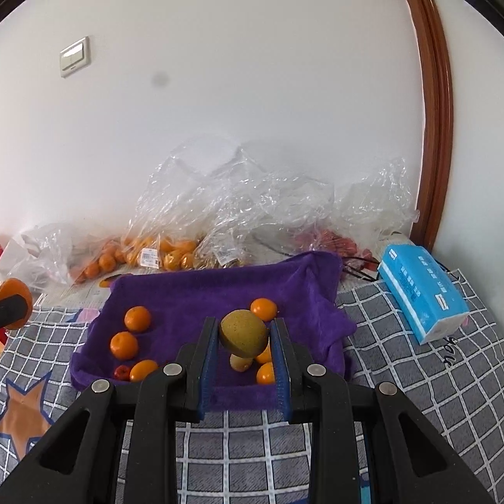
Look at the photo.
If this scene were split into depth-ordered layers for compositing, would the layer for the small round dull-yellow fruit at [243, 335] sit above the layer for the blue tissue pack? yes
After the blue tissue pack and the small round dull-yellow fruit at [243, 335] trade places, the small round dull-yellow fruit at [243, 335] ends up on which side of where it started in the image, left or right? right
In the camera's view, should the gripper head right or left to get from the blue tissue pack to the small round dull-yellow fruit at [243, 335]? left
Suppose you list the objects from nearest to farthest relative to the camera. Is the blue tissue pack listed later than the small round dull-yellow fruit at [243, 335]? yes
